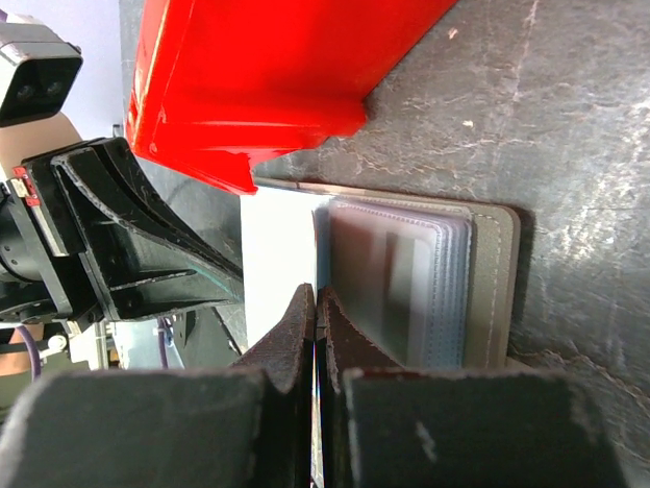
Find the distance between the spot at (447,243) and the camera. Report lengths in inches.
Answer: 4.5
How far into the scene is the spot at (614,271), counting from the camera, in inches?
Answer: 3.5
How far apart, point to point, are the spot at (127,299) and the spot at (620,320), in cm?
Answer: 23.4
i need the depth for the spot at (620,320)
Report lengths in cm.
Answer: 8.9
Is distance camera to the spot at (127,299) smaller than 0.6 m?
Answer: yes
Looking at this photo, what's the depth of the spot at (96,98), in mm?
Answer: 575
